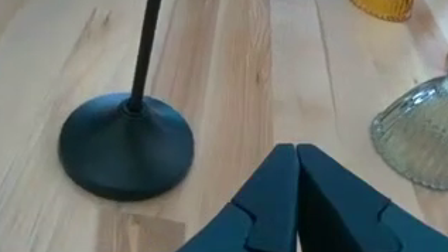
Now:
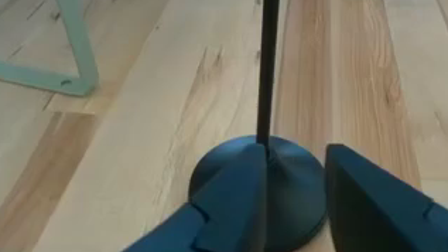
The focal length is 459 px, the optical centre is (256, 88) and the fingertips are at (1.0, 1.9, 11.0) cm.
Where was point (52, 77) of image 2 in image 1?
out of view
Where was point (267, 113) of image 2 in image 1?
[144, 73]
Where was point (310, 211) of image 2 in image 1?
[174, 163]
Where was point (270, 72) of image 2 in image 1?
[151, 36]
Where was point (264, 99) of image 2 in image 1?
[145, 56]
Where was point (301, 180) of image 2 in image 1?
[170, 136]
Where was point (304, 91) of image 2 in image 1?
[184, 62]
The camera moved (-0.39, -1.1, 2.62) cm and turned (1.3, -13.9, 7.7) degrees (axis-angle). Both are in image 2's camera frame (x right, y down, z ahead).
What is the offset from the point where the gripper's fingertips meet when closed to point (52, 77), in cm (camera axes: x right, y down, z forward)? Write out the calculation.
In image 1: out of view, so can't triangulate
Depth by eye ≈ 30.4 cm
Right of the camera = (x − centre x) × depth / focal length = (52 − 256) × 30.4 / 459 = -13.5 cm
Down from the camera = (y − centre y) × depth / focal length = (77 − 88) × 30.4 / 459 = -0.7 cm
Offset = (right, down, depth) − fingertips = (-13.5, -0.7, 30.4) − (1.0, 1.9, 11.0) = (-14.5, -2.6, 19.4) cm
If I closed now, would that point be between the fingertips? no
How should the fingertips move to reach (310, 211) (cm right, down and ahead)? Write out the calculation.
In image 1: (174, 163)
Lens distortion: small
With the camera's turn undone = (174, 163) rotated by (-1.3, 13.9, -7.7) degrees = (297, 176)
Shift in y = 176 − 211 = -35 px
Pixels from centre = 176 − 88 = 88 px
Depth = (focal length × move down − pixels from centre × move ahead) / shift = (459 × (-1.1) − 88 × 2.62) / (-35) = (-504.9 − 230.56) / (-35) = -735.46 / (-35) = 21.0 cm
Right of the camera = (x − centre x) × depth / focal length = (310 − 256) × 21.0 / 459 = 2.5 cm
Down from the camera = (y − centre y) × depth / focal length = (211 − 88) × 21.0 / 459 = 5.6 cm
Offset = (right, down, depth) − fingertips = (2.5, 5.6, 21.0) − (1.0, 1.9, 11.0) = (1.5, 3.7, 10.0) cm
If I closed now, would that point be between the fingertips? no
